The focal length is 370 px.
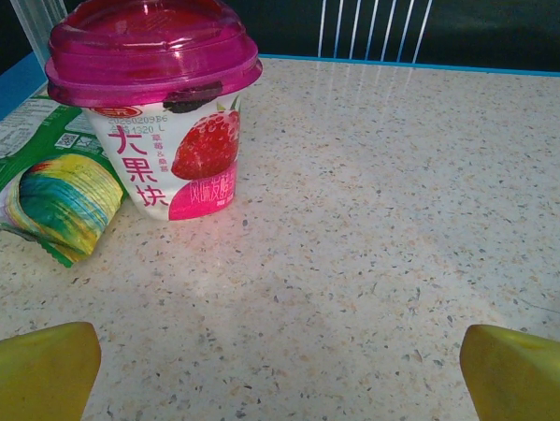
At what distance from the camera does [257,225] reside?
22.8 centimetres

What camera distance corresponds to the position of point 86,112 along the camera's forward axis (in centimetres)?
16.4

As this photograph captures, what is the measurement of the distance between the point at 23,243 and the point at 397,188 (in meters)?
0.24

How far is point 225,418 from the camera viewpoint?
0.15 meters

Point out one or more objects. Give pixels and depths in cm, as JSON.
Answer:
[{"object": "green packet", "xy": [38, 173], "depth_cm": 21.4}, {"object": "strawberry cup", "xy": [161, 99], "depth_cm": 15.5}]

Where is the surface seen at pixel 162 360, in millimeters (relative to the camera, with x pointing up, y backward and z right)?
(-70, -168, -55)

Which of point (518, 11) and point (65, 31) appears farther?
point (518, 11)

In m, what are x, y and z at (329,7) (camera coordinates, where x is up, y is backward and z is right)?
(0.221, -0.397, 0.054)

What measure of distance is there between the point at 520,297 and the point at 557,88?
280 mm

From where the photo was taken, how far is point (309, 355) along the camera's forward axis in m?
0.17

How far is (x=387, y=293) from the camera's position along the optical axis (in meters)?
0.20

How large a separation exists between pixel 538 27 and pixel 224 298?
0.44 metres

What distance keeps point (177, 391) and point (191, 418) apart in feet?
0.04

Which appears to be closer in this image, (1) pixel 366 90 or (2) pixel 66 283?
(2) pixel 66 283

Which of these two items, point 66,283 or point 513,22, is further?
point 513,22

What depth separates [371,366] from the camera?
169mm

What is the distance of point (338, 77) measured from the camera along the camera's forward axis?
1.225 ft

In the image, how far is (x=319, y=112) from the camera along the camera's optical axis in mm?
323
